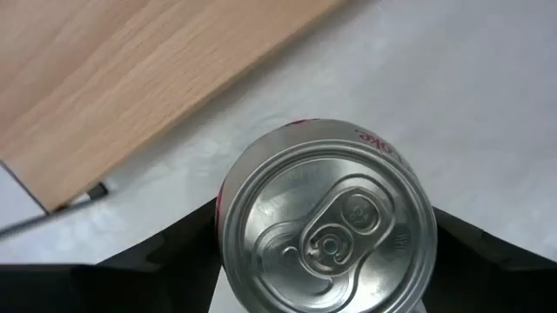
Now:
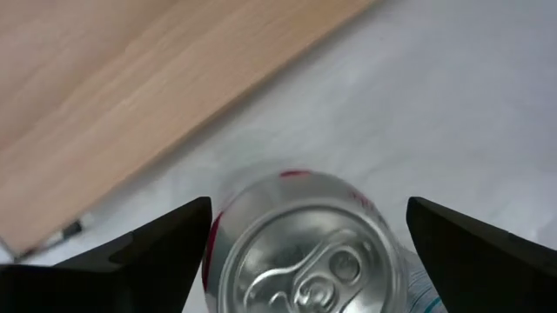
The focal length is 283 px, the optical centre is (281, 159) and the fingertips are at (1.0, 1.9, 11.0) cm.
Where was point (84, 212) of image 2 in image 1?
[106, 177]
